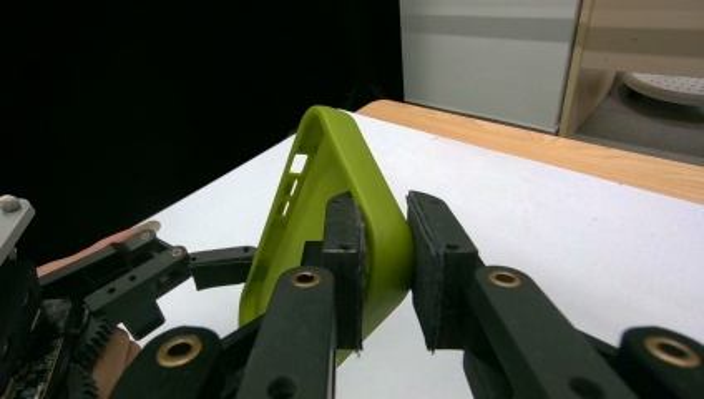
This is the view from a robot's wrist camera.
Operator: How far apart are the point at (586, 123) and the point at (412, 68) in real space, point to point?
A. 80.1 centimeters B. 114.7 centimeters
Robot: A. 80.1 centimeters
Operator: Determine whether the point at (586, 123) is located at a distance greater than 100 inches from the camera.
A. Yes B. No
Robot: B. No
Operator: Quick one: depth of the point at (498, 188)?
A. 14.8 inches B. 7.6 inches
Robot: A. 14.8 inches
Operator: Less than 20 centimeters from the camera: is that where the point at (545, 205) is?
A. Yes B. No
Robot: B. No
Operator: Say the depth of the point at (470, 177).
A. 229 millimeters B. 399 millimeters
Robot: B. 399 millimeters
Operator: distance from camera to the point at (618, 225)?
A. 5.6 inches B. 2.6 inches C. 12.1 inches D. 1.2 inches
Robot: C. 12.1 inches
